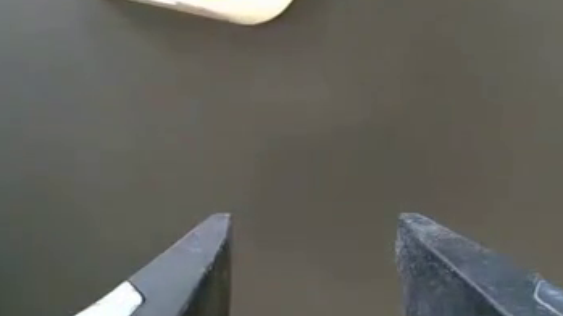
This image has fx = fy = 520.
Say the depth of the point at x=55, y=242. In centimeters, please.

27.6 cm

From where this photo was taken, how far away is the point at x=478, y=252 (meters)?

0.087 m

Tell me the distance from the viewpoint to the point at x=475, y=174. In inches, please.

9.3 in

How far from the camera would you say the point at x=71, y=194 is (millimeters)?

272 mm

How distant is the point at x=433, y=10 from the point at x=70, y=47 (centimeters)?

18.0 cm

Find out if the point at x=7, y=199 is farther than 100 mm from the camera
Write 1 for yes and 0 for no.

1

